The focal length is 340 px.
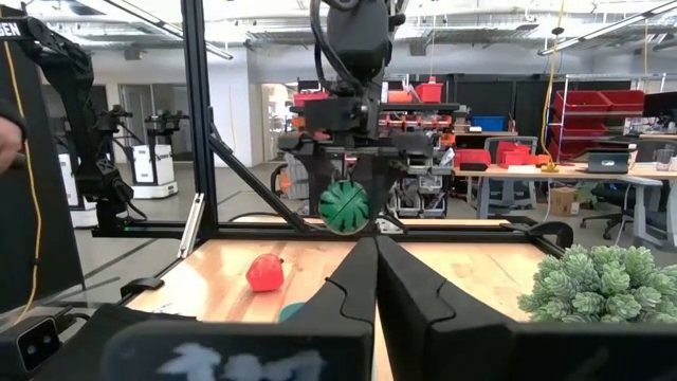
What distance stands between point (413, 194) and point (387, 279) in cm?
246.9

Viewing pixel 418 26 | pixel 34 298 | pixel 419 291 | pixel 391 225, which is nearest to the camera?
pixel 419 291

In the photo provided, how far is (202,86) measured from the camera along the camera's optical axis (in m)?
0.736

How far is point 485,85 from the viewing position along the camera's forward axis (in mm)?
4184

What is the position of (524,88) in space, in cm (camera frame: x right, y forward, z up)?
(222.8, 411.4, 124.5)

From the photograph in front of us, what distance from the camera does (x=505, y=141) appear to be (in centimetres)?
270.8

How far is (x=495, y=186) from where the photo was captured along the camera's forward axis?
312.3cm

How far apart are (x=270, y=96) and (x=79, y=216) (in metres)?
2.870

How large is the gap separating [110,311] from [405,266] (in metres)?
0.500

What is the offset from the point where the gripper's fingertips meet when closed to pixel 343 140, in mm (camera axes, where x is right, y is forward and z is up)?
(-7, 284, 77)

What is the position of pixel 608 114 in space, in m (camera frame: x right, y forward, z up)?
(2.905, 3.663, 0.827)

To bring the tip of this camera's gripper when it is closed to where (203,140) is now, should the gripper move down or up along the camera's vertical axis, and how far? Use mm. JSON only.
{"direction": "up", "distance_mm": 132}

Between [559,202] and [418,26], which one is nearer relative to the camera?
[559,202]

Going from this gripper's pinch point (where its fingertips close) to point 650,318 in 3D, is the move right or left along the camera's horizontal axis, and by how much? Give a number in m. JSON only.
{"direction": "right", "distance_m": 0.252}

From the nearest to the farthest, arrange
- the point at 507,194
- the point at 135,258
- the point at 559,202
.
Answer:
the point at 135,258 → the point at 507,194 → the point at 559,202

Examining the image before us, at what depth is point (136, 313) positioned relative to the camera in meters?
0.451

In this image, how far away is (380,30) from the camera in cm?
34.3

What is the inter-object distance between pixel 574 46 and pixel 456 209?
3.266 m

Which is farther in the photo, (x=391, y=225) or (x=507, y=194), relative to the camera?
(x=507, y=194)

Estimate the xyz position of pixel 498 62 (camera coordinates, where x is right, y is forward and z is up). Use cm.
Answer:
(220.9, 473.4, 178.5)

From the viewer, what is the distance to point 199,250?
74.2cm

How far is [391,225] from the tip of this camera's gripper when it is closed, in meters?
0.738

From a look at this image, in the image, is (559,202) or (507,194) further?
(559,202)

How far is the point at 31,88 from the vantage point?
2074 millimetres

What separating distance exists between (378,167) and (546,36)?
18.063 feet

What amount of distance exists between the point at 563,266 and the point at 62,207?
275.5 cm

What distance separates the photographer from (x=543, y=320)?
336mm
